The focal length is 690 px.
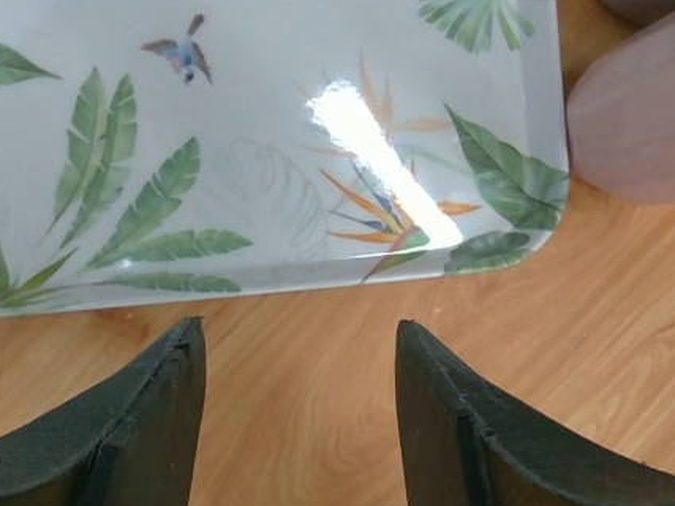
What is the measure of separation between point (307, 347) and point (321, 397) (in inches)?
0.98

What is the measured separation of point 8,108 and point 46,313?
91mm

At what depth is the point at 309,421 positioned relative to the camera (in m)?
0.322

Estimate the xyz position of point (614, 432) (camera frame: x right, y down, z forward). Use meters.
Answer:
(0.142, 0.092, 0.356)

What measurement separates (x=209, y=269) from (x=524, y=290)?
0.513ft

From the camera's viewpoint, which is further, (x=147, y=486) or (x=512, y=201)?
(x=512, y=201)

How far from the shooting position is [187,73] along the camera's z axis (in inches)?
12.00

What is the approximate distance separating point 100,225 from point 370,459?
6.56 inches

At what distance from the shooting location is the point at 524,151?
0.343m

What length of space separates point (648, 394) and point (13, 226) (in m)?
0.322

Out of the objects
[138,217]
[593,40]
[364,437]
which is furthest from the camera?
[593,40]

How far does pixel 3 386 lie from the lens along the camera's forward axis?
0.292 metres

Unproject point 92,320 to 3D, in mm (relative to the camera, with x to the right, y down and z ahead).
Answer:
(-110, 30, 301)

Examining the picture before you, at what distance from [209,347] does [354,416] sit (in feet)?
0.252

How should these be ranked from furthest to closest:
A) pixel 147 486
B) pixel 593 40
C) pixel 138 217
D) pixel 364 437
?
pixel 593 40 > pixel 364 437 > pixel 138 217 > pixel 147 486

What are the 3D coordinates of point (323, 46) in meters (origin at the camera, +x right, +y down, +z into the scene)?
(-0.007, -0.096, 0.319)

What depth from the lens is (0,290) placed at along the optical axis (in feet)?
0.943

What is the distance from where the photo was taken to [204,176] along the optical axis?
307 mm

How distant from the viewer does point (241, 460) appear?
31.4 cm

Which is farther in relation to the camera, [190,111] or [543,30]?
[543,30]

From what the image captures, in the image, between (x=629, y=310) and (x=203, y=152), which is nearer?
(x=203, y=152)

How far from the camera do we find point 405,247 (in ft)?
1.079

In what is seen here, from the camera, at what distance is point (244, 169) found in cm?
31.1
